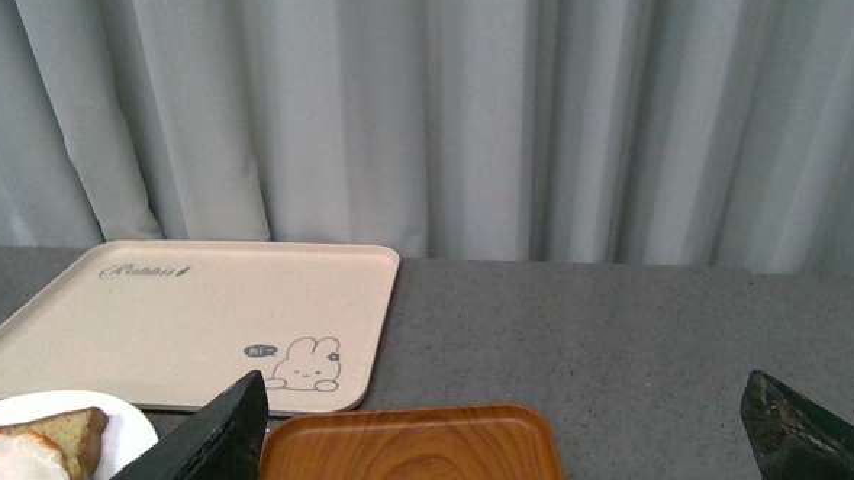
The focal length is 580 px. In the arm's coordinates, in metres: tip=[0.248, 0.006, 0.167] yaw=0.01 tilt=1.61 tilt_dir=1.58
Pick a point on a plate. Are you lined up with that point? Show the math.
Plate: pixel (131, 435)
Going straight down, the gripper lands: below the picture
Gap right in the picture: about -0.243 m
Gap up in the picture: about 0.227 m
Picture right, in the arm's axes = (cos(yaw), sin(yaw)) = (cos(0.01), sin(0.01)) = (1.000, 0.010)
Picture up, in the arm's axes = (-sin(yaw), cos(yaw)) = (-0.010, 1.000)
Move = gap right * picture right + gap up * picture up = -0.243 * (1.000, 0.010) + 0.227 * (-0.010, 1.000) = (-0.245, 0.225) m
Goal = tip + move = (0.248, 0.006) + (-0.245, 0.225) = (0.003, 0.231) m
Length of the move = sqrt((-0.245)^2 + 0.225^2) = 0.333 m
Lined up (within 0.02 m)? 0.333 >= 0.02, so no
